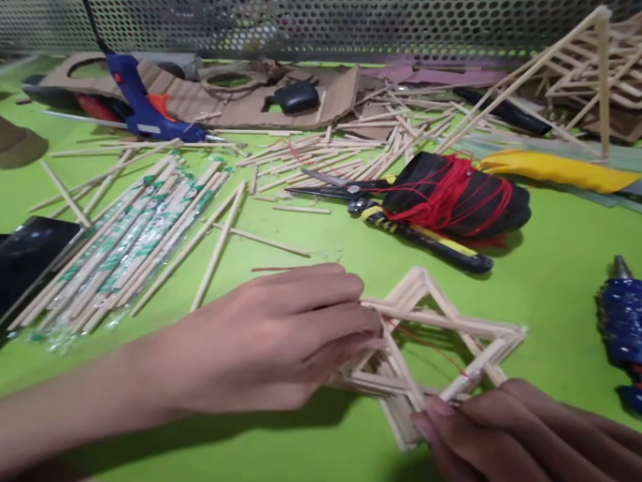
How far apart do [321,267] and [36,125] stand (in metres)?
0.526

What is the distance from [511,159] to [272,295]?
0.891 ft

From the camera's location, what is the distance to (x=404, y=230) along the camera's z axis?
246 millimetres

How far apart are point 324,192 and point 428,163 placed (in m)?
0.106

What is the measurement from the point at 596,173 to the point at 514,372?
222 mm

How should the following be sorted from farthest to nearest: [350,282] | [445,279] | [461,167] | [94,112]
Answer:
[94,112], [445,279], [461,167], [350,282]

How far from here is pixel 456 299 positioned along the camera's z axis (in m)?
0.231

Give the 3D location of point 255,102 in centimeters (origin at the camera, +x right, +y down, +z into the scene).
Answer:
(-8.6, -23.8, 36.4)

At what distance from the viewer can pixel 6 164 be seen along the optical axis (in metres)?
0.338

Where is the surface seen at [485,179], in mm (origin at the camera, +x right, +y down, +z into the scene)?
(113, -56, 205)

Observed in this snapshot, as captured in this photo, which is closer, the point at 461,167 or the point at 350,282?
the point at 350,282

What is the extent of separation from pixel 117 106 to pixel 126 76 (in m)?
0.063

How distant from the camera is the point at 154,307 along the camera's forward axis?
0.240m

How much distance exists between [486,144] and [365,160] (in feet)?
0.409

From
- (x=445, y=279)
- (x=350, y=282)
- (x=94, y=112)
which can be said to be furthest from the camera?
(x=94, y=112)

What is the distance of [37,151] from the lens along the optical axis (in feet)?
1.154

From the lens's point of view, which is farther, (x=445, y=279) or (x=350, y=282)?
(x=445, y=279)

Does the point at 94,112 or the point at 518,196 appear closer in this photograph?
the point at 518,196

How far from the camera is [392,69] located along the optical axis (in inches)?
14.95

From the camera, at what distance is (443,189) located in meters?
0.197

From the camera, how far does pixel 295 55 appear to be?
39.3cm

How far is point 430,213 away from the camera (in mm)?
207

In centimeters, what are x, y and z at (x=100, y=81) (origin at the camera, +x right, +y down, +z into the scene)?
(-25.5, -24.3, 31.2)
